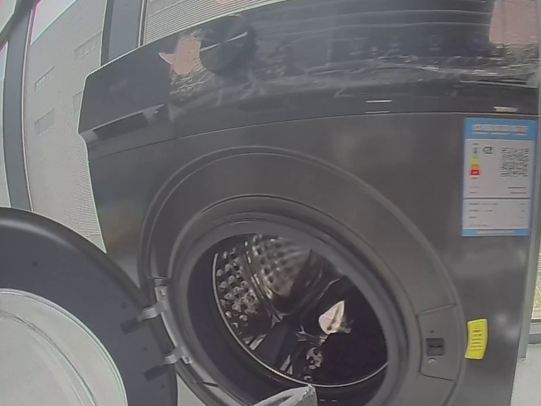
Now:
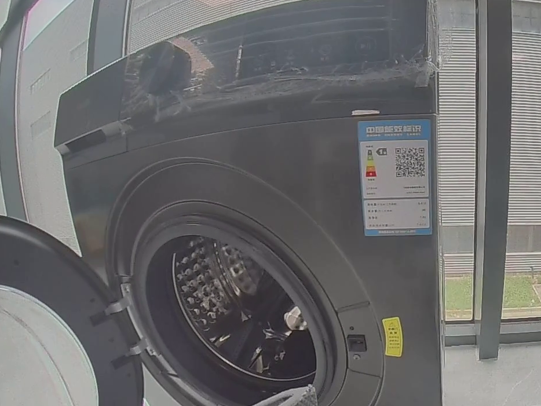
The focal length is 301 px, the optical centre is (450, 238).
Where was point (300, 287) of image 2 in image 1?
[379, 289]
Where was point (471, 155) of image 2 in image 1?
hidden
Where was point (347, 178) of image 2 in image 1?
[448, 176]
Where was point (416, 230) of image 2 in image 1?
[514, 230]
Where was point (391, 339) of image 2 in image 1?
[474, 342]
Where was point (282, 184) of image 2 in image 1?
[373, 179]
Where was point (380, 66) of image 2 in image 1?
[493, 64]
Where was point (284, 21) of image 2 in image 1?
[382, 4]
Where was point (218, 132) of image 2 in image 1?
[298, 120]
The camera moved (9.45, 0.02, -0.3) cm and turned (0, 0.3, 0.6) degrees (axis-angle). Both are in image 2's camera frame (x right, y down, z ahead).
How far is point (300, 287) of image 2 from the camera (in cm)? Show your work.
In image 1: (379, 289)
Lens distortion: too large to triangulate
Depth by eye ≈ 31.8 cm
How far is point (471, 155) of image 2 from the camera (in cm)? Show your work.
In image 1: hidden, so can't triangulate
Depth by eye ≈ 90.3 cm
